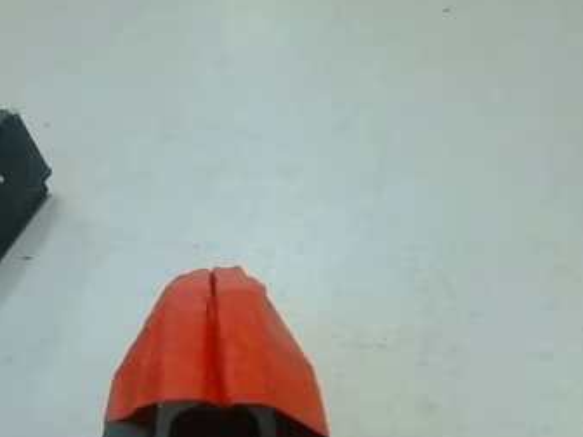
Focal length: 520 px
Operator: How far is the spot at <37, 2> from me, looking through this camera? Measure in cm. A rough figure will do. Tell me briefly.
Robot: Somewhere near 33 cm.
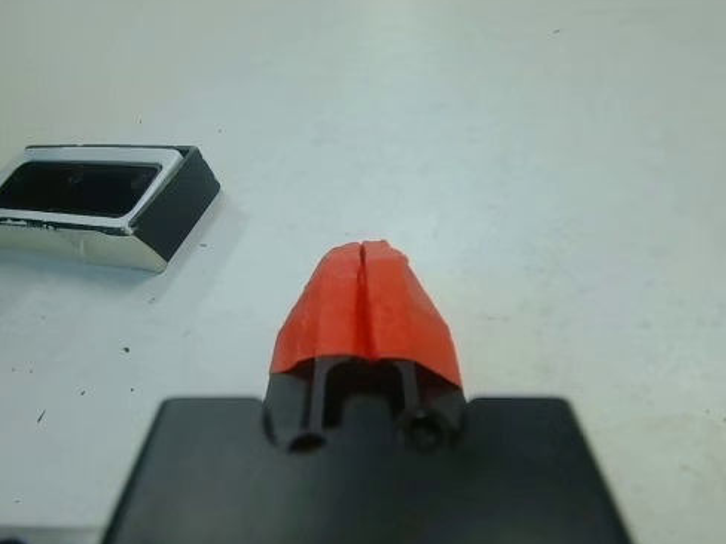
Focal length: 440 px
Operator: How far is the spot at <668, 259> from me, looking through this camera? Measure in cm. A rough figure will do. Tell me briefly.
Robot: Somewhere near 12 cm.
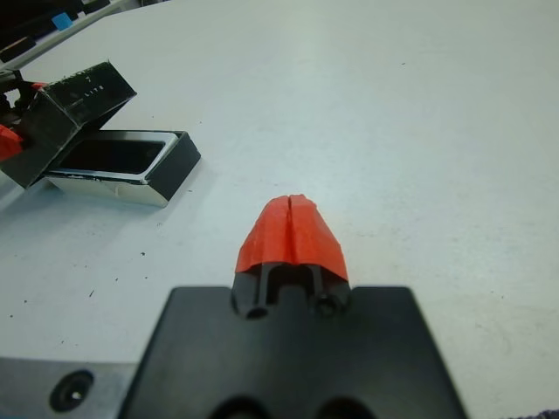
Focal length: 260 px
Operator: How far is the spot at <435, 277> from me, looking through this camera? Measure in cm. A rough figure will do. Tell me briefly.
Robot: Somewhere near 10 cm.
